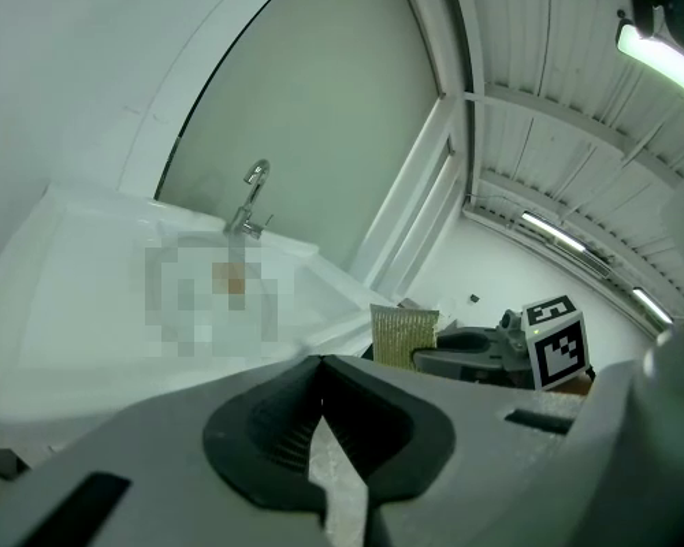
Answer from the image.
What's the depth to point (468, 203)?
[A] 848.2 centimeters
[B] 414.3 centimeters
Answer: B
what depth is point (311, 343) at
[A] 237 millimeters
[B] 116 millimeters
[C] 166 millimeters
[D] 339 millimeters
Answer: D
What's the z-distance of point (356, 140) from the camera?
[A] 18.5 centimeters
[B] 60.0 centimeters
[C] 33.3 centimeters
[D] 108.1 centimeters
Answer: D
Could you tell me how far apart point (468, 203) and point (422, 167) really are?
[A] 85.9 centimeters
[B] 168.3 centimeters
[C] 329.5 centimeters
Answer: C
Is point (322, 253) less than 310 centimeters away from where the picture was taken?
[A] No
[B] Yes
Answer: B
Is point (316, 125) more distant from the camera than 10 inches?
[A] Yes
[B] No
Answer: A
